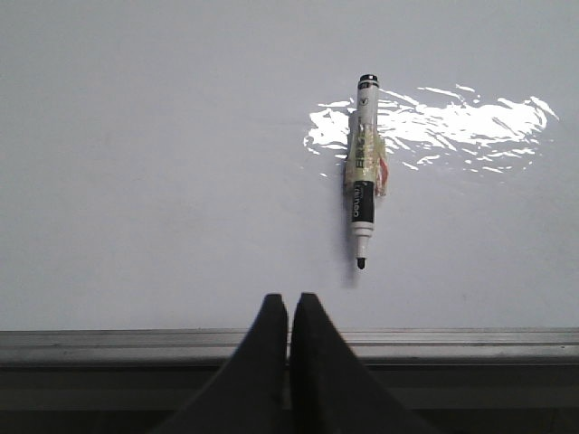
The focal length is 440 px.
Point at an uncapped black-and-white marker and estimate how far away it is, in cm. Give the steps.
Pixel: (362, 176)
Edges: (359, 268), (365, 74)
Span in the image = √((365 − 359)² + (268 − 74)²) = 194 px
Real span ≈ 13.5 cm
Depth = focal length × real span / span in the image = 440 × 13.5 / 194 = 30.6 cm
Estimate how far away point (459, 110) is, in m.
0.342
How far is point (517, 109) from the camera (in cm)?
34.3
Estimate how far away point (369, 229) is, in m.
0.286
